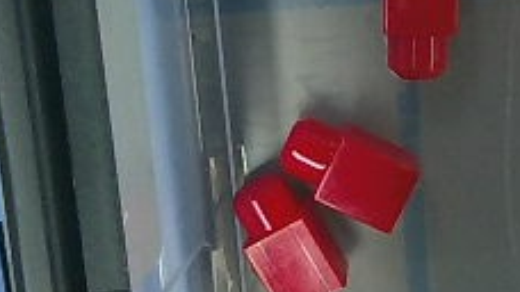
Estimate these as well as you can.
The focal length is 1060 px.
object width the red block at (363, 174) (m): 0.03
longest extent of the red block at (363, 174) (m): 0.06
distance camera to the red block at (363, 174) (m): 0.44
